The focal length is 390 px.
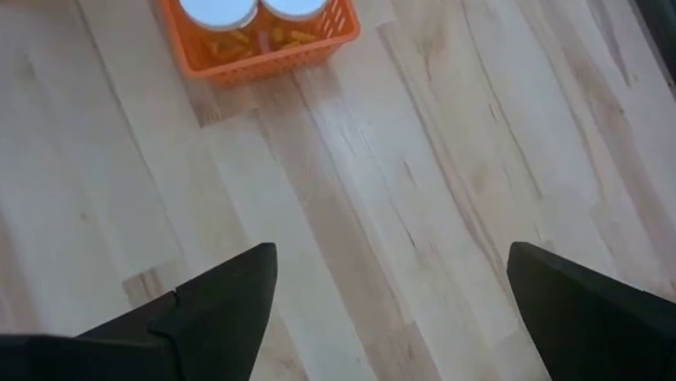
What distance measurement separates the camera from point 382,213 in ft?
0.970

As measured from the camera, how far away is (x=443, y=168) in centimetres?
30.5

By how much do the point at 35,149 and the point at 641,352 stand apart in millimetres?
336

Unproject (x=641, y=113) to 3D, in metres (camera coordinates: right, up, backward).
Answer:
(0.273, 0.069, -0.333)

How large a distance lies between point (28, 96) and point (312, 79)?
197 mm

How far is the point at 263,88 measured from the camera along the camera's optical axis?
0.970ft

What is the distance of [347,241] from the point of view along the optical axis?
0.953ft

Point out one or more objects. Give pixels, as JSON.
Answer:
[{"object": "basket", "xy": [282, 46]}]

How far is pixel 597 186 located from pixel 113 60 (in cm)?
39.5

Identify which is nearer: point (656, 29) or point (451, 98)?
point (451, 98)

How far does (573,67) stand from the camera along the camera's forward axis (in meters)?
0.329

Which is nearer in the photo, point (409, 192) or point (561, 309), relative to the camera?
point (561, 309)

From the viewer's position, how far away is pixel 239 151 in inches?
11.35

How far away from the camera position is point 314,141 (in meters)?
0.296

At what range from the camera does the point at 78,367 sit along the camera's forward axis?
43mm

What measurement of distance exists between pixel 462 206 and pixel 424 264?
5.5 cm

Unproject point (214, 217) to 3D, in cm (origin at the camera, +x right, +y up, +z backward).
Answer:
(-8.7, -1.9, -28.1)

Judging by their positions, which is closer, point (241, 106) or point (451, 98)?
point (241, 106)
